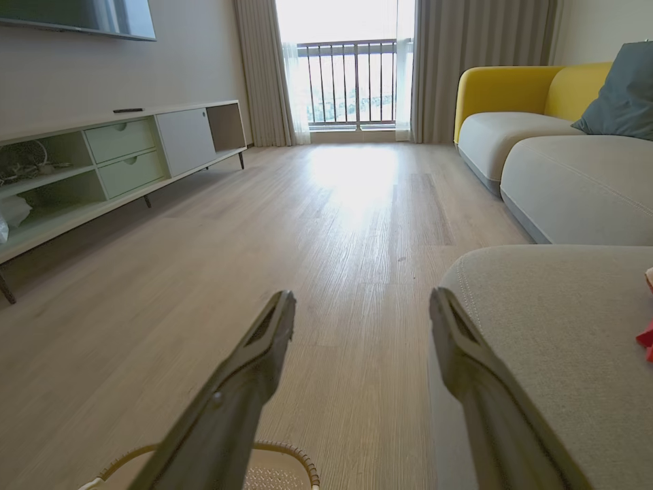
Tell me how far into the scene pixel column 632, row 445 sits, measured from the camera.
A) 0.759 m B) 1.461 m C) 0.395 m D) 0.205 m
D)
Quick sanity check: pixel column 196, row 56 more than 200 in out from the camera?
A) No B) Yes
A)
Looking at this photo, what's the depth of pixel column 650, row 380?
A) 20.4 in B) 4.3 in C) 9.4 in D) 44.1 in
C)
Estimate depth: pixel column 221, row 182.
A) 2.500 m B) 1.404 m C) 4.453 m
A)
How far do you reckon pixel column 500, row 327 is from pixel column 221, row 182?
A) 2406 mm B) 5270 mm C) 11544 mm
A)
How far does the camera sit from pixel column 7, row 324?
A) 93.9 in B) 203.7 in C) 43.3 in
C)
